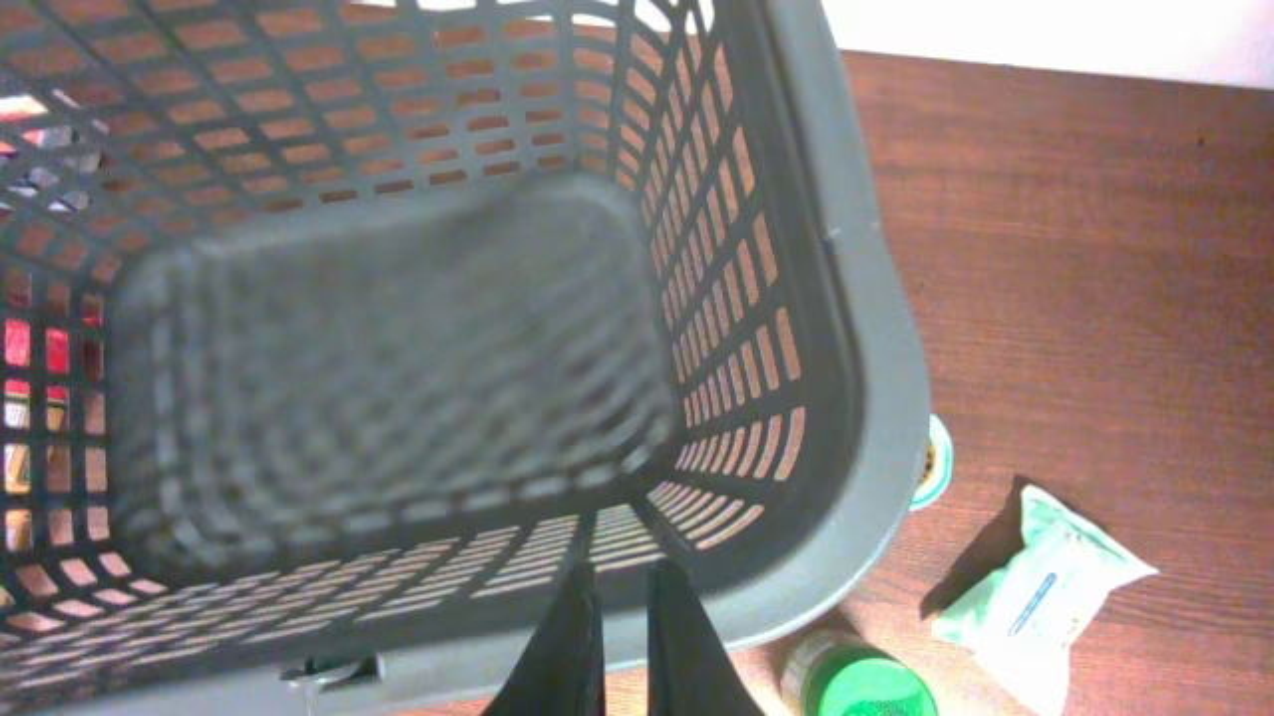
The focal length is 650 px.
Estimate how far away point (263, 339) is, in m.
0.419
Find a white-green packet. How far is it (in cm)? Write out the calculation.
Position in the image: (1020, 617)
Edges: (992, 675), (1093, 525)
Apparent span = √((1093 - 992)² + (675 - 525)²) = 181 px
True span ≈ 12.0 cm
Distance = focal length × true span / apparent span = 650 × 12.0 / 181 = 43.1 cm
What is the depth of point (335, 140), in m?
0.361
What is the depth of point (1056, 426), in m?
0.456
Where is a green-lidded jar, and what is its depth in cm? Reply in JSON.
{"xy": [843, 677], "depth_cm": 34.0}
